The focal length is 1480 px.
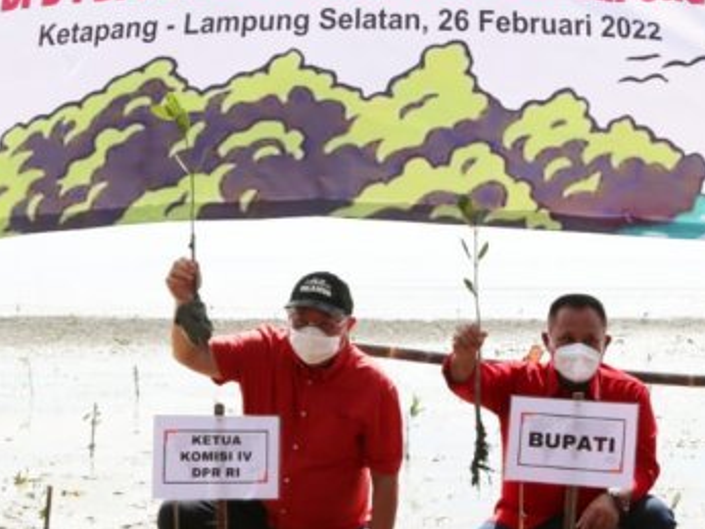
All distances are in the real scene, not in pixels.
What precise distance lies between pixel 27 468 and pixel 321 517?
438cm

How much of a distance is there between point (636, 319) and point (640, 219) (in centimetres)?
1574

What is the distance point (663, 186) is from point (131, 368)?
32.5 ft

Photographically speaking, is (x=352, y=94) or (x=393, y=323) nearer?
(x=352, y=94)

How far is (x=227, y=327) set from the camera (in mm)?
19929

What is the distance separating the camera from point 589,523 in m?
5.27

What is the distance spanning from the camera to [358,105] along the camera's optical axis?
6005mm

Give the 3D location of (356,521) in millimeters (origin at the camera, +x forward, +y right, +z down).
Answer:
(5656, 17, 983)

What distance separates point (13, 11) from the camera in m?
6.31

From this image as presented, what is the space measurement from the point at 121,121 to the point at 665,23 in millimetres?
2232

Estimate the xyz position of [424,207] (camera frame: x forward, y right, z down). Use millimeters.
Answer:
(5941, 288, -229)

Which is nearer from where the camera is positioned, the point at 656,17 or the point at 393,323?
the point at 656,17

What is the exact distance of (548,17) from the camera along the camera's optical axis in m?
5.95

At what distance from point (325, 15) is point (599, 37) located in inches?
43.9

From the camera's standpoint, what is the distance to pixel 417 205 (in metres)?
5.95

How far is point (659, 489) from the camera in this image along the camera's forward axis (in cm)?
862

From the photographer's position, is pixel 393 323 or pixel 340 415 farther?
pixel 393 323

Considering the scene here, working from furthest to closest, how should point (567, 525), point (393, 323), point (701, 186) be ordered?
point (393, 323) → point (701, 186) → point (567, 525)

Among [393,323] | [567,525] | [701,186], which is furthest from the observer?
[393,323]

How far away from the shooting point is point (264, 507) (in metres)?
5.76

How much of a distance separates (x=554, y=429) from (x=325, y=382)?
103 centimetres

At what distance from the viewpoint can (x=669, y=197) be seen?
5843 mm

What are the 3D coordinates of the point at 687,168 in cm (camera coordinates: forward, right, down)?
(584, 133, -38)
